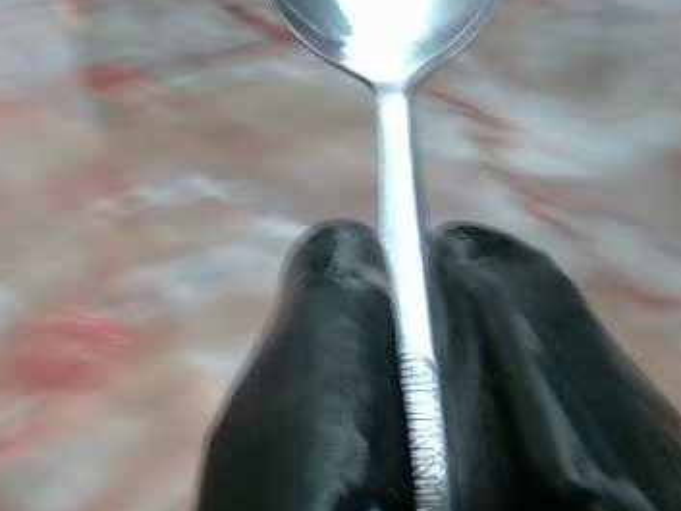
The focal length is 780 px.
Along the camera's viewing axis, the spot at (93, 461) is 19cm out.
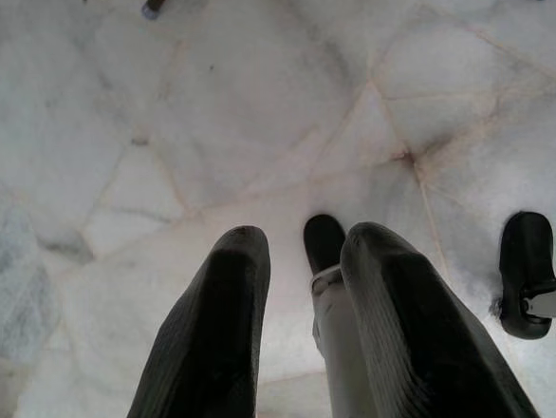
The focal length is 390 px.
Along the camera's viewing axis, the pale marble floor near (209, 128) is 67cm out.
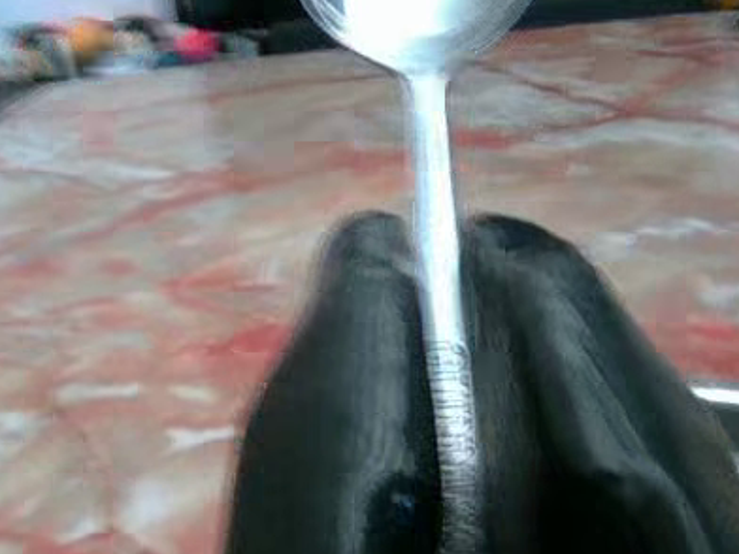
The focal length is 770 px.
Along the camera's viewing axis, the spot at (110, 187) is 52cm out.
